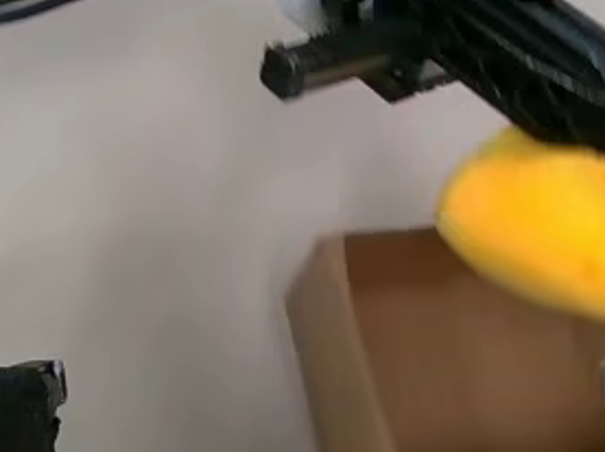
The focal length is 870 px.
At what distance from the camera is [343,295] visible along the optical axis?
26.9 centimetres

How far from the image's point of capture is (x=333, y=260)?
280 millimetres

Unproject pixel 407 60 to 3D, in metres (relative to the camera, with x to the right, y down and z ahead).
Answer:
(0.029, -0.046, 0.246)

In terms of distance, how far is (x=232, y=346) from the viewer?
0.334m

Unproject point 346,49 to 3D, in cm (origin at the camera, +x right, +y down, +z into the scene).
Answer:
(1.2, -4.6, 23.3)

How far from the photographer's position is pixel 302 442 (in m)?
0.305

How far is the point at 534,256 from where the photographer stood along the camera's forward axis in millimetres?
219

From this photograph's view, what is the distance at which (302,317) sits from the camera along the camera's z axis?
31.7 cm

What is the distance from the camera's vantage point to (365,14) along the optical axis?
24.8 cm

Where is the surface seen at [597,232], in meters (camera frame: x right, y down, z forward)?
(0.073, 0.002, 0.214)

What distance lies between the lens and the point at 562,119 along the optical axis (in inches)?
8.73

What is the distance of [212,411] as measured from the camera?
12.30 inches
